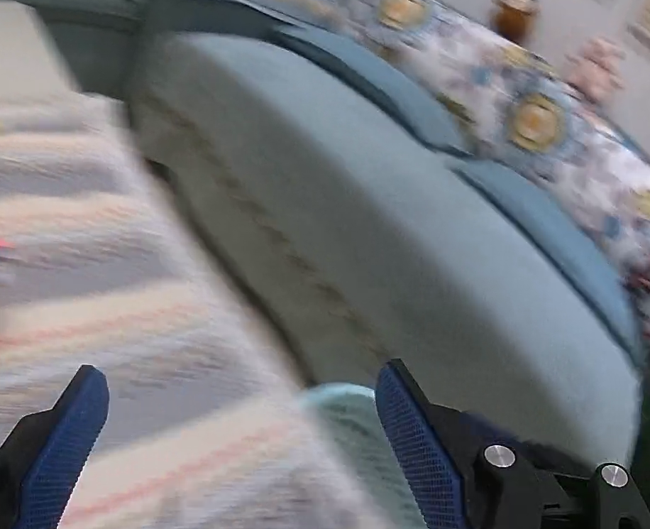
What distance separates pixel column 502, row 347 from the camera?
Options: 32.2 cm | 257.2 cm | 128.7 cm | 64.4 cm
64.4 cm
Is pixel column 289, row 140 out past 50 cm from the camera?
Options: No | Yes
Yes
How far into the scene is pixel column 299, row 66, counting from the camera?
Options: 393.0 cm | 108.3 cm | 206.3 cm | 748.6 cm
108.3 cm
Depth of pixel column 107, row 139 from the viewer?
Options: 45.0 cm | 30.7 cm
45.0 cm
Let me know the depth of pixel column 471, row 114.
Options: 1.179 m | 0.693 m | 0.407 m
1.179 m
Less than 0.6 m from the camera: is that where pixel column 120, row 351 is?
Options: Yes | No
Yes
